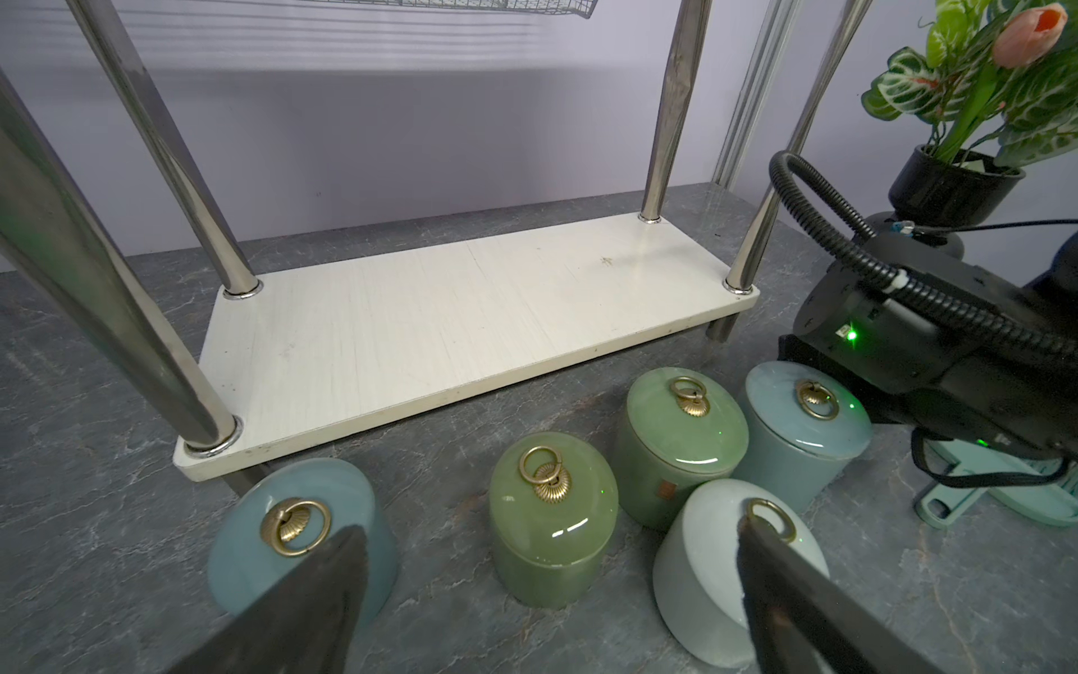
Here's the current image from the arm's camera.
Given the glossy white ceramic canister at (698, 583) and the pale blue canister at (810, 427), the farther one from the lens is the pale blue canister.
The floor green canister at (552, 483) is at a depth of 206 mm.
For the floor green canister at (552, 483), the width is 68 mm.
